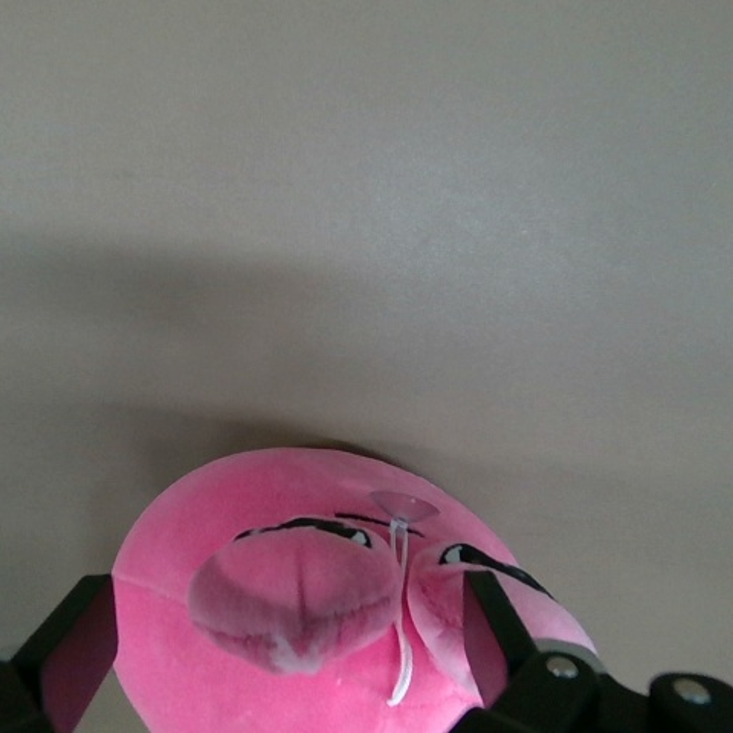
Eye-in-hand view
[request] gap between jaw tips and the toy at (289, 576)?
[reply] 0.5 cm
